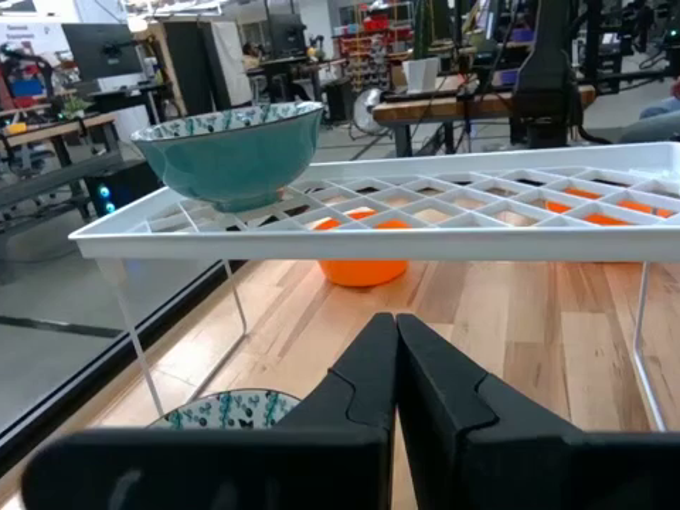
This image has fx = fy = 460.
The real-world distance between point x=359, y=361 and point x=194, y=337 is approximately 375 mm.
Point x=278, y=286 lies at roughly 487 mm from the camera.
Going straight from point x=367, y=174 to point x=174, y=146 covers 133 mm.
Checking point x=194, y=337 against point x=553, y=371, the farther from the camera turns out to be point x=194, y=337.
